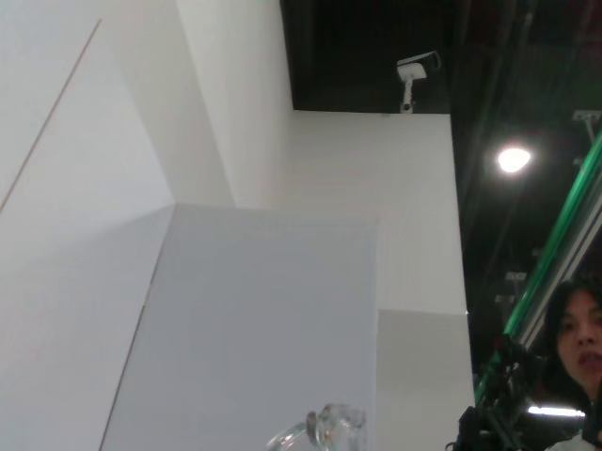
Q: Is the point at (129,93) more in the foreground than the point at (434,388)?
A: Yes.
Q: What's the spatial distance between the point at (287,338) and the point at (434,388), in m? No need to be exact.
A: The Euclidean distance from the point at (287,338) to the point at (434,388) measures 1.1 meters.
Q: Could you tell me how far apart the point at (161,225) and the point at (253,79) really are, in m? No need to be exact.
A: From the point at (161,225) to the point at (253,79) it is 0.9 meters.
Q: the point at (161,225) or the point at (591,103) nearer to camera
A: Of the point at (161,225) and the point at (591,103), the lower depth value goes to the point at (161,225).
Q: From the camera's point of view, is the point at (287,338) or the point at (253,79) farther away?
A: In this photo, of the point at (253,79) and the point at (287,338), the more distant one is the point at (253,79).
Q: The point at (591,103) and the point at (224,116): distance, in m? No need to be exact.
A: The distance from the point at (591,103) to the point at (224,116) is 2.9 meters.
